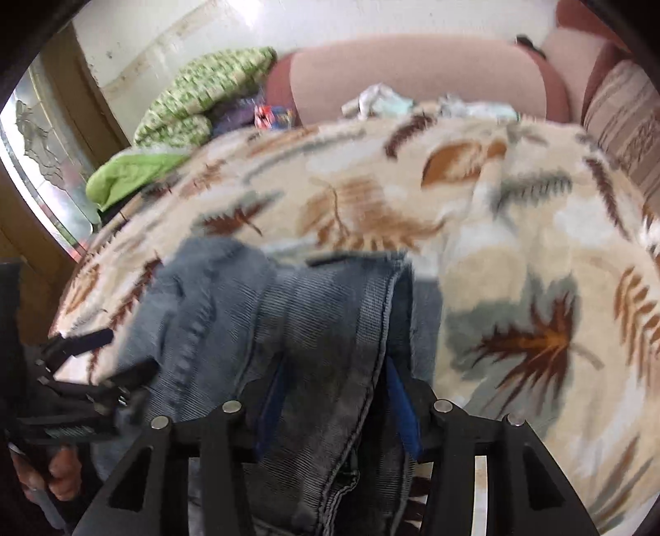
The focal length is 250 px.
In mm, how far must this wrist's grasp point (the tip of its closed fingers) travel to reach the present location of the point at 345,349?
21

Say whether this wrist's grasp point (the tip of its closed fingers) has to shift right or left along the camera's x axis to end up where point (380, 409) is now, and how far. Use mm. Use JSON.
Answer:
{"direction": "right", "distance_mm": 20}

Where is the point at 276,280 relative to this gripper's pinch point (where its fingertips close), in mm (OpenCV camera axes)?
(-31, -42, 1)

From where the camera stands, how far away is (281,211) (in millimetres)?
294

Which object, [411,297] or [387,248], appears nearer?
[411,297]

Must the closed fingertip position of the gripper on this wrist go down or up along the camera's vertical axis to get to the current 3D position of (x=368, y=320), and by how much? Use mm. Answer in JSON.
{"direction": "up", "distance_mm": 23}

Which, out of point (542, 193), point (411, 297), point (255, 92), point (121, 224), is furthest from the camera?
point (255, 92)

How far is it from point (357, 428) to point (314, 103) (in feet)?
2.04

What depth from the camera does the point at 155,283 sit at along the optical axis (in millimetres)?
173

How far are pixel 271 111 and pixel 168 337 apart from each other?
23.45 inches

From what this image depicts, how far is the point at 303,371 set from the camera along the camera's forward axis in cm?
11.0

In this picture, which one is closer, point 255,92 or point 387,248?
point 387,248

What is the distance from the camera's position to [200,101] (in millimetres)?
456

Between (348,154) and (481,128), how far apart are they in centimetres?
25.9

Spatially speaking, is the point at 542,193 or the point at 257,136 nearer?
the point at 542,193

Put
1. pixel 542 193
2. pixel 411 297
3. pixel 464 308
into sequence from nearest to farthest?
1. pixel 411 297
2. pixel 464 308
3. pixel 542 193

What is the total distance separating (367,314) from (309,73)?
1.999 ft

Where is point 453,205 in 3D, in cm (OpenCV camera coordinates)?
(12.4, -8.9, 23.4)

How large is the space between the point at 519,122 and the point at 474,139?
19.7cm

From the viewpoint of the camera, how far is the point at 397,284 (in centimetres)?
12.4

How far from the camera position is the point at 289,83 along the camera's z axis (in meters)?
0.45

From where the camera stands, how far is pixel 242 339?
12.2 centimetres

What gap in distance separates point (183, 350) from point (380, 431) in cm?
11.7

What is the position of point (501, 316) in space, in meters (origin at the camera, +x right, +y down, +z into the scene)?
(0.111, 0.017, 0.142)

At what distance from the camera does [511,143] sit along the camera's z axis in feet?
0.95

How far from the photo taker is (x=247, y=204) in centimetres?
32.5

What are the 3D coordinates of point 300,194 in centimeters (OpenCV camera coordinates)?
(-4.4, -12.3, 30.7)
